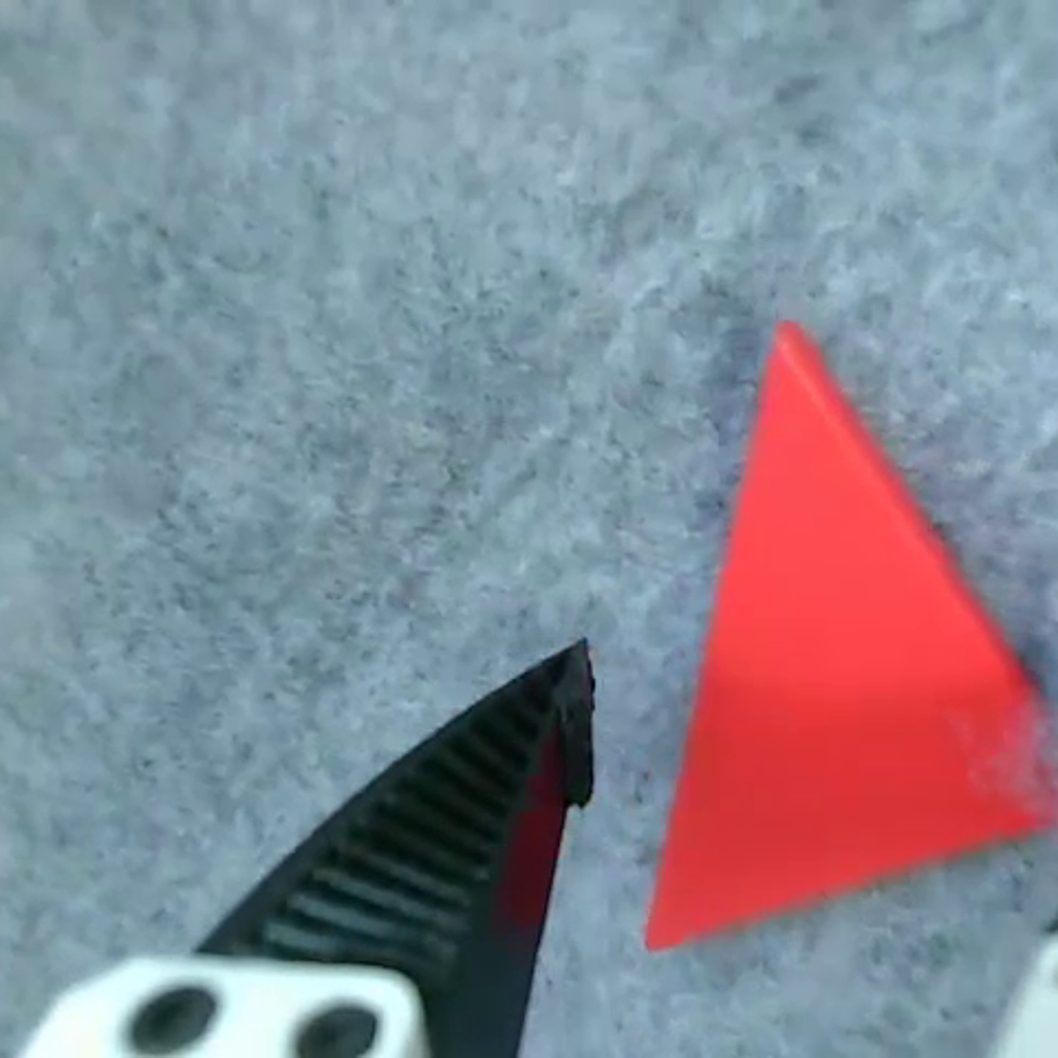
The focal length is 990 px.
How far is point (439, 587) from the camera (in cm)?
14.4
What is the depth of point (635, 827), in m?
0.148
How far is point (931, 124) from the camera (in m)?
0.103
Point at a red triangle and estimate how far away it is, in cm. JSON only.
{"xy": [865, 737], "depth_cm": 12.4}
